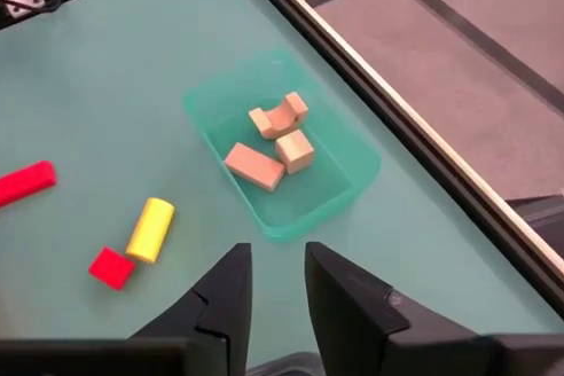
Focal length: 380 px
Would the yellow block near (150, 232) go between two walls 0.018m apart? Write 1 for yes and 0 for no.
0

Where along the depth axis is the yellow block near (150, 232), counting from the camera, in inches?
About 14.6in

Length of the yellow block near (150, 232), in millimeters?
About 63mm

